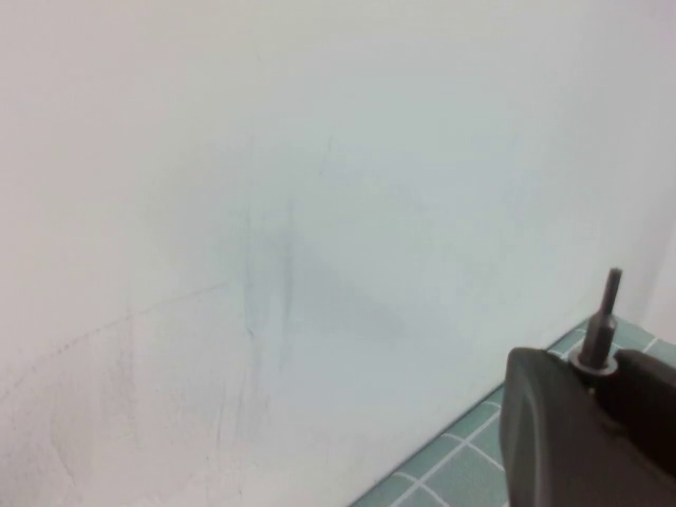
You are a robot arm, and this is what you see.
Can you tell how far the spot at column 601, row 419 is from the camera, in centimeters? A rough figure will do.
about 8 cm
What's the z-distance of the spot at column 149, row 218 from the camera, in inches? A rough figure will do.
about 7 in
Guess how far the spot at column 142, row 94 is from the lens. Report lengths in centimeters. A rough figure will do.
about 17 cm
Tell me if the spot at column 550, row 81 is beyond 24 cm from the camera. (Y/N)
Y
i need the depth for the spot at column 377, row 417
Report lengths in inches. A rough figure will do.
about 13 in
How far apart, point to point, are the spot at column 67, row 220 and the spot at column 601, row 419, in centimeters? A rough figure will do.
about 13 cm
